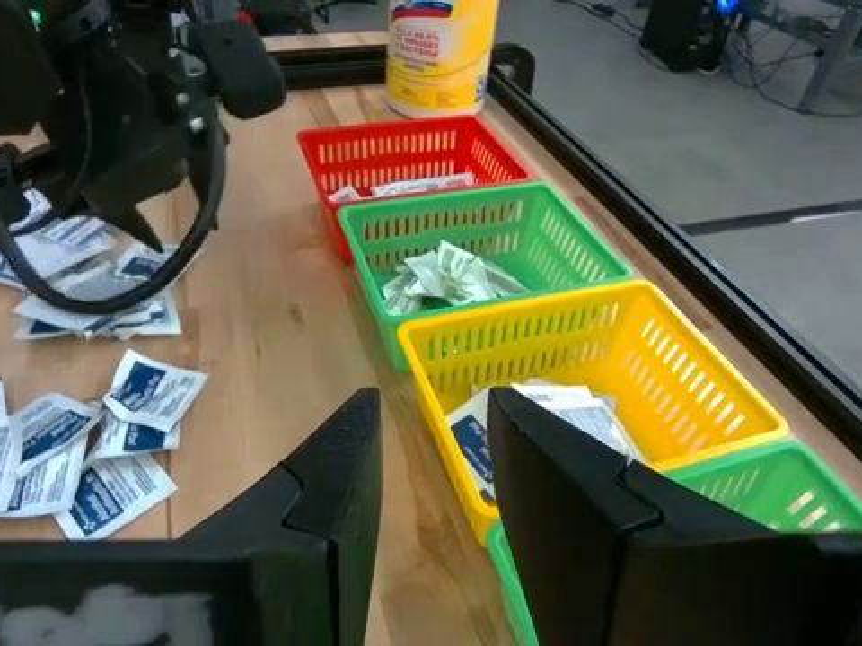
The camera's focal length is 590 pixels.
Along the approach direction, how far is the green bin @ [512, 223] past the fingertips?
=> 323 mm
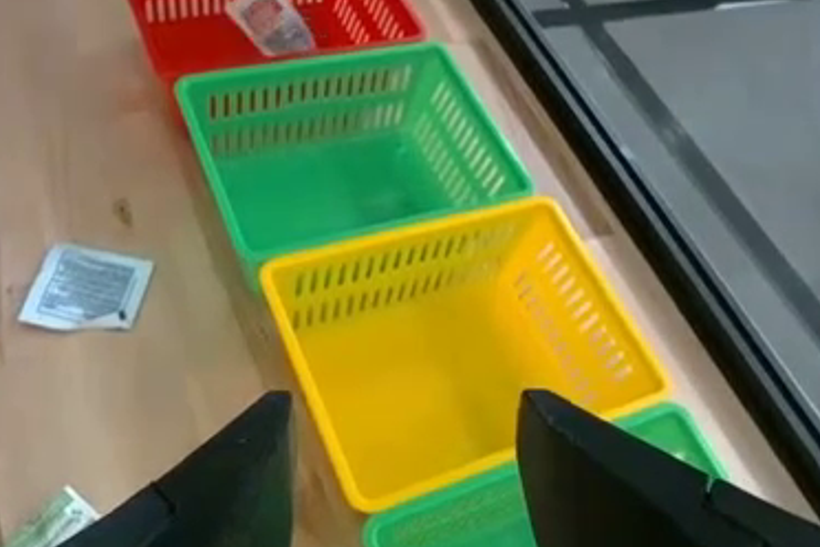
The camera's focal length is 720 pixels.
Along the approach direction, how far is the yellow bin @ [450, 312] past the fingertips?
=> 255 mm
